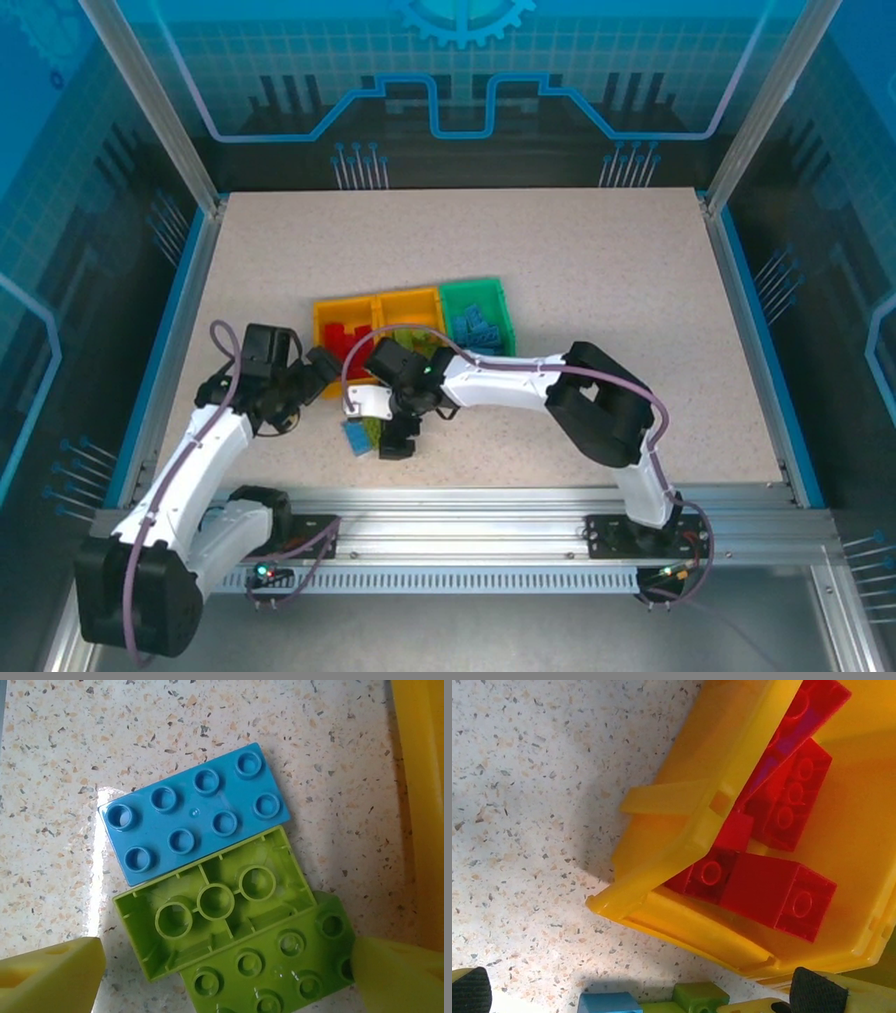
end effector advance needed to reach the yellow bin near (657, 907):
4.9 cm.
sideways offset of the yellow bin near (657, 907) from fingertips:
Right: 0.7 cm.
range to the red bricks near (774, 886):
14.6 cm.
the red bricks near (774, 886) side relative to gripper (left/right):
Right.
